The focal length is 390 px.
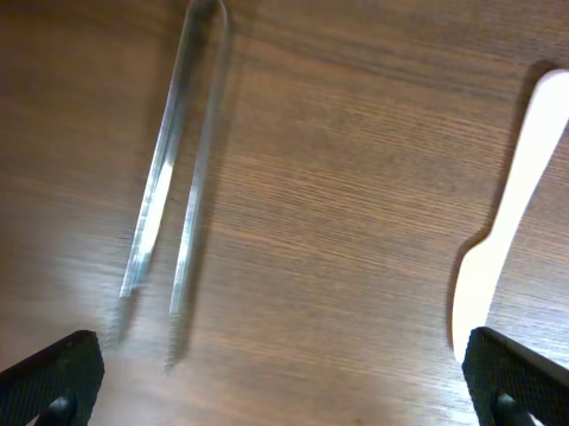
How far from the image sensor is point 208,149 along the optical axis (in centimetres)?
22.4

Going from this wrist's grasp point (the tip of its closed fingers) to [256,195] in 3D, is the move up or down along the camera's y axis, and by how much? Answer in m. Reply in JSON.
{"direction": "up", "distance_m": 0.044}

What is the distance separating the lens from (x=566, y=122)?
20.3 cm

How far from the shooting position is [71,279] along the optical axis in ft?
0.812

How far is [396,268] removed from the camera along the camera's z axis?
230 mm

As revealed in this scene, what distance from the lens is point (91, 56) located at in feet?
0.714

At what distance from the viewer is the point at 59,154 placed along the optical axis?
231 mm

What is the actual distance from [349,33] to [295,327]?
0.175 metres

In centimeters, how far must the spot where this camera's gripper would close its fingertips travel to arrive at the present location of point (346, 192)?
14.1

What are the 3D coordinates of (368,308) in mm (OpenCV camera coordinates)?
(52, 59, 237)

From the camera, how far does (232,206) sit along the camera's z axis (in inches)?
9.04

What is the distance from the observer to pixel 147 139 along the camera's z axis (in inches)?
8.86

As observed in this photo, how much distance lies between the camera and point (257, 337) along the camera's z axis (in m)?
0.247

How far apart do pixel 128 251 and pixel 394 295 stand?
16.6cm

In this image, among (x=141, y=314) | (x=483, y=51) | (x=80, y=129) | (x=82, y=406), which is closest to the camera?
(x=82, y=406)

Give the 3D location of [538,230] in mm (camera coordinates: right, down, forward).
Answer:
(146, 10, 219)

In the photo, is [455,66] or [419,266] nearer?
[455,66]

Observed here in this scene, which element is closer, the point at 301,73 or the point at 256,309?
the point at 301,73

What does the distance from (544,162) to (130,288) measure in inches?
10.00

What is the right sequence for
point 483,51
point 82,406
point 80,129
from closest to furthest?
point 82,406 < point 483,51 < point 80,129

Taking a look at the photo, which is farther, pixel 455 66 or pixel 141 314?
pixel 141 314

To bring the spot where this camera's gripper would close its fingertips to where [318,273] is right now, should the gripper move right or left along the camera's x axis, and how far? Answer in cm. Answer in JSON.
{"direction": "right", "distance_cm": 2.1}

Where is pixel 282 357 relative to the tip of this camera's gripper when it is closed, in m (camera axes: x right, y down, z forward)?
(-0.001, 0.060, 0.153)

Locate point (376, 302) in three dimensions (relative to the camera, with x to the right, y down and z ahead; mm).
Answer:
(56, 55, 236)

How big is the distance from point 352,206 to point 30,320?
0.226 meters

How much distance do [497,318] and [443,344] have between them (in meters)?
0.036

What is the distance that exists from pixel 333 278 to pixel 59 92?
19.5 cm
